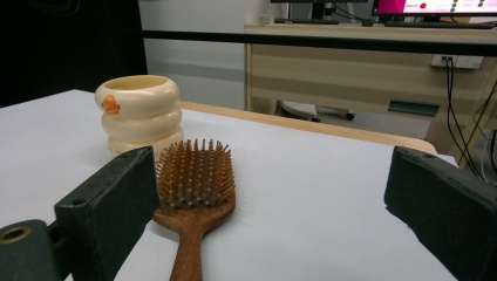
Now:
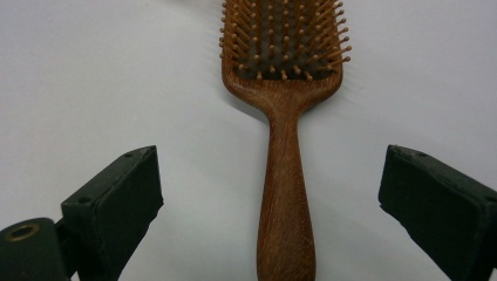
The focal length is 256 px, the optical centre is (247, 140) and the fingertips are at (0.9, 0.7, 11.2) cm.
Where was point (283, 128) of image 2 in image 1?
[188, 238]
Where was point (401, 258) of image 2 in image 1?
out of view
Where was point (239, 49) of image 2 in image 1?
[165, 193]
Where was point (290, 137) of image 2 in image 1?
[192, 243]
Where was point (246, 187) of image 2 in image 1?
out of view
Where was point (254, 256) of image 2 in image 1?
out of view
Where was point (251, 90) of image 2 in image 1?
[168, 217]
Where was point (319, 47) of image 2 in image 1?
[222, 189]
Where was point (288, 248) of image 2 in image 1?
out of view
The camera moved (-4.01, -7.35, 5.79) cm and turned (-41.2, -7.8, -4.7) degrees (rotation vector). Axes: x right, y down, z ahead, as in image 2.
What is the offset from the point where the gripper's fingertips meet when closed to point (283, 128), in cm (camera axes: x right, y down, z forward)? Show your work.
Same point in image 1: (188, 238)
Lens distortion: small
Without the rotation = (188, 238) rotated by (41.2, 7.8, 4.7) degrees = (225, 42)
Disparity in y = 42 - 128 = -86 px
Pixels from centre = 42 - 140 = -98 px
Depth = (focal length * move down - pixels from centre * move ahead) / disparity = (256 * (-7.35) - (-98) * 5.79) / (-86) = (-1881.6 - (-567.42)) / (-86) = -1314.18 / (-86) = 15.3 cm
Right of the camera = (x - centre x) * depth / focal length = (283 - 247) * 15.3 / 256 = 2.2 cm
Down from the camera = (y - centre y) * depth / focal length = (128 - 140) * 15.3 / 256 = -0.7 cm
Offset = (right, down, depth) - fingertips = (2.2, -0.7, 15.3) - (0.9, 0.7, 11.2) = (1.3, -1.4, 4.1) cm
Between the fingers? no
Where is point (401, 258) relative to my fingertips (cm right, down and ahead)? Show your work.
Same point in image 1: out of view, so can't triangulate
Estimated depth ~ 14.0 cm
Right of the camera = (x - centre x) * depth / focal length = (401 - 247) * 14.0 / 256 = 8.4 cm
Down from the camera = (y - centre y) * depth / focal length = (258 - 140) * 14.0 / 256 = 6.5 cm
Offset = (right, down, depth) - fingertips = (8.4, 6.5, 14.0) - (0.9, 0.7, 11.2) = (7.5, 5.8, 2.8) cm
Between the fingers? no
